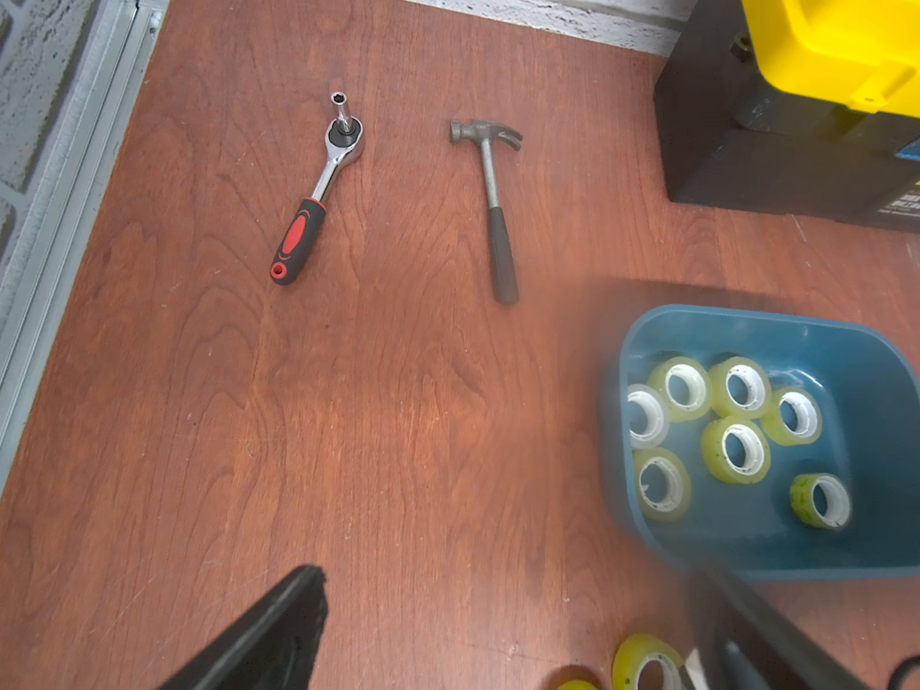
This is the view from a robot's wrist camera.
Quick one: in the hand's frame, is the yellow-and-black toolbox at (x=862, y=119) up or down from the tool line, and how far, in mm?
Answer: Shift 104 mm up.
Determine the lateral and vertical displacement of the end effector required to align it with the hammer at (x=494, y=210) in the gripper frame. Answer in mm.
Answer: The sideways and vertical offset from the gripper's axis to the hammer at (x=494, y=210) is 13 mm left and 41 mm up.
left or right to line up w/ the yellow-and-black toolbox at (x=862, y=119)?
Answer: Going by the photo, right.
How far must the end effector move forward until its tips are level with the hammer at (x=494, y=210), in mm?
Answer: 288 mm ahead.
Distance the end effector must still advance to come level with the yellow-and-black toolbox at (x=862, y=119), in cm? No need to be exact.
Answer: About 25 cm, forward only.
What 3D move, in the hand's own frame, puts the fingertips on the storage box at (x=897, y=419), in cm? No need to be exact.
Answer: The hand-frame displacement from the fingertips to the storage box at (x=897, y=419) is 30 cm right, 9 cm down and 19 cm forward.
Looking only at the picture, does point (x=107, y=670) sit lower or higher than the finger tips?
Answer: In the picture, point (x=107, y=670) appears lower than the finger tips.
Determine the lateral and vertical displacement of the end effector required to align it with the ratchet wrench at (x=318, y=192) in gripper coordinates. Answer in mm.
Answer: The gripper should go 153 mm left and 56 mm up.
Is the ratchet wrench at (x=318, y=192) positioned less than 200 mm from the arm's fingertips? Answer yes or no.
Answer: No
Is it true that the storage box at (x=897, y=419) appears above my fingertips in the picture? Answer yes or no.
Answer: Yes.
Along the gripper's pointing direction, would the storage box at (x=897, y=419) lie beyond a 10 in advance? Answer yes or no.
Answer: No
